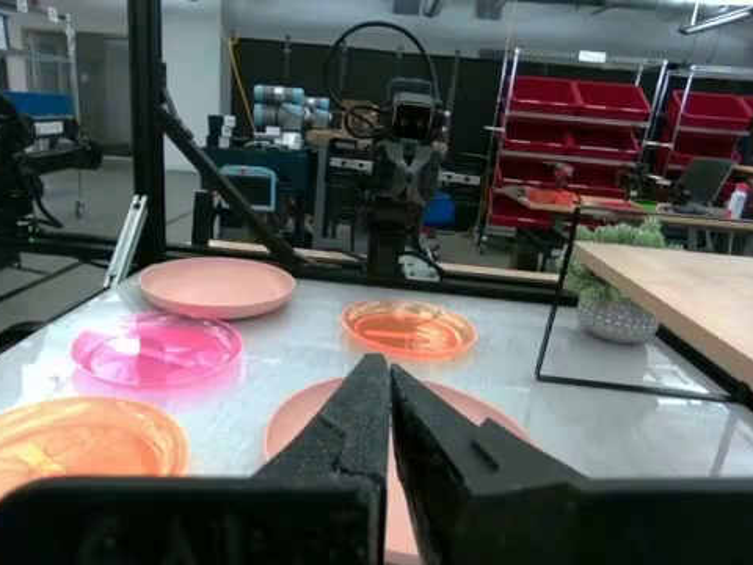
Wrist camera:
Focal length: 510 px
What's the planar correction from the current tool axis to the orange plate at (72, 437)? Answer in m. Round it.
To center the orange plate at (72, 437) on the tool axis, the gripper moves 0.19 m to the left and 0.17 m down.
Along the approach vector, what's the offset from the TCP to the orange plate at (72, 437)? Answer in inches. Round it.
Along the tool axis, the orange plate at (72, 437) sits beyond the tool tip by 8 in.
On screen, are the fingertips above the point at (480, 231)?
No.
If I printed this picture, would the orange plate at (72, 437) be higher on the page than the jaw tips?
No.
